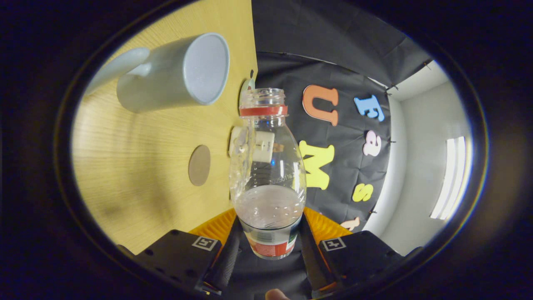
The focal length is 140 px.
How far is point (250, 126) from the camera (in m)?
0.089
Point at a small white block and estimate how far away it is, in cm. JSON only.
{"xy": [263, 146], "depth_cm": 8.7}
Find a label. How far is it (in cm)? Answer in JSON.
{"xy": [272, 246], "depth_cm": 10.3}
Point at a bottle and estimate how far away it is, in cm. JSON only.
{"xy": [268, 174], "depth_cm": 8.8}
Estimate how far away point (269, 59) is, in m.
0.789
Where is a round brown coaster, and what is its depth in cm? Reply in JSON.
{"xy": [199, 165], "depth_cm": 29.2}
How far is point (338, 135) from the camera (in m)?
0.901
